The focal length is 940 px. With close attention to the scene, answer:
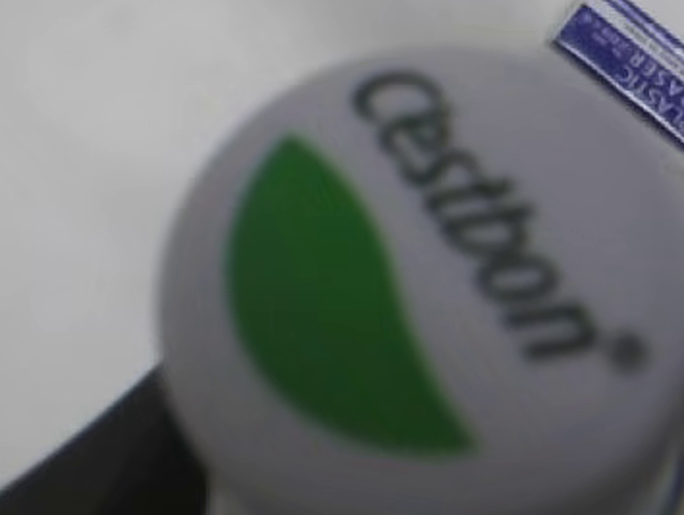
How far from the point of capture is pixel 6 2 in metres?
0.24

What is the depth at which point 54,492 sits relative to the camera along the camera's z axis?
0.09 meters

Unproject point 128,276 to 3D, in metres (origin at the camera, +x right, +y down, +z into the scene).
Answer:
(-0.053, 0.004, 0.249)

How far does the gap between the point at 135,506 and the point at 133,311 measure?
6.53 inches

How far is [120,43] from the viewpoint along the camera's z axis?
9.53 inches

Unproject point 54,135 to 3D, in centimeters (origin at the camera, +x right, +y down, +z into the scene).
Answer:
(-7.2, -3.1, 24.6)

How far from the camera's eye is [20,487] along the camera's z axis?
8.8cm

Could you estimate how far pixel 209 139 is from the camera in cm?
24.3

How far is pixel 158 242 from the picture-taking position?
0.25 meters

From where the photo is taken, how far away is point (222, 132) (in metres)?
0.24

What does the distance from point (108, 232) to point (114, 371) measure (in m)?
0.04

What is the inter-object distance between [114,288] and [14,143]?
0.04 m

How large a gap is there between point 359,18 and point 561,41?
52 mm

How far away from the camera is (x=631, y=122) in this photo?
233 mm

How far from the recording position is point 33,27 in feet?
0.80

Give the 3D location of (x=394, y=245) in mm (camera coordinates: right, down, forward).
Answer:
(4, -1, 70)

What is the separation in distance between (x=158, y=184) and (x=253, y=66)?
1.50 inches
